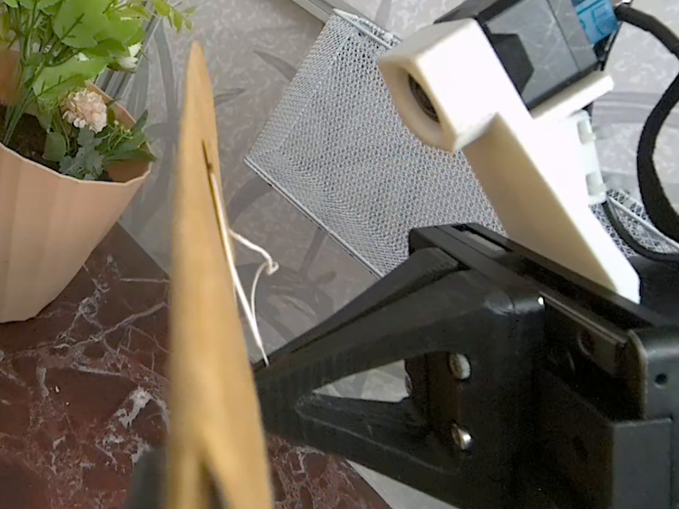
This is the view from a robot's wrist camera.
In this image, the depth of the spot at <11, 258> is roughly 44.3 cm.
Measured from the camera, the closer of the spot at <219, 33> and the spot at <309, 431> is the spot at <309, 431>.
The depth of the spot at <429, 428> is 21.5 cm.
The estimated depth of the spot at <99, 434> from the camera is 50.3 cm.
